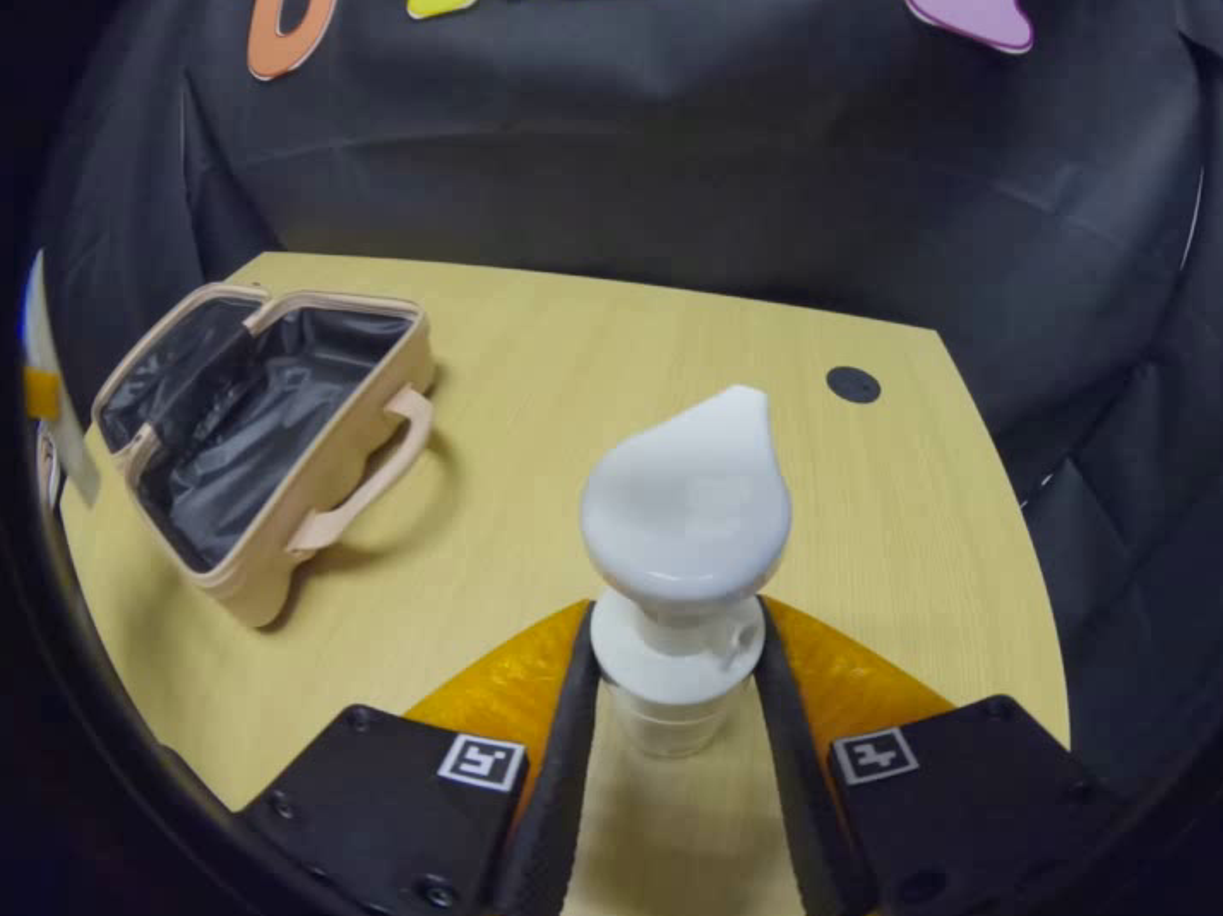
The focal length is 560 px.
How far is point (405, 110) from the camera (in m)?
0.525
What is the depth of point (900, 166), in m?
0.528
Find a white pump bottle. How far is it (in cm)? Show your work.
Location: (686, 524)
Endpoints: (605, 578), (776, 564)
Span in the image = sqrt((776 - 605)**2 + (578 - 564)**2) = 172 px
Physical span ~ 2.6 cm
Depth = focal length * physical span / span in the image = 560 * 2.6 / 172 = 8.5 cm
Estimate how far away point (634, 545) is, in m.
0.083
